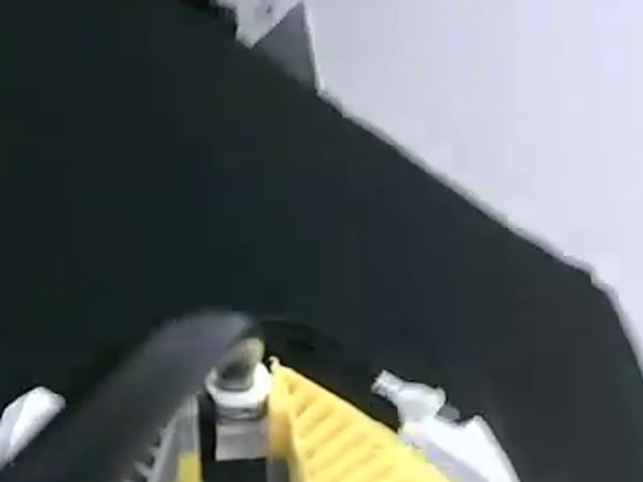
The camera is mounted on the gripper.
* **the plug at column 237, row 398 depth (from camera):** 119 mm
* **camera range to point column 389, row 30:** 1101 mm
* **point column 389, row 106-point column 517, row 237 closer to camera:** point column 517, row 237
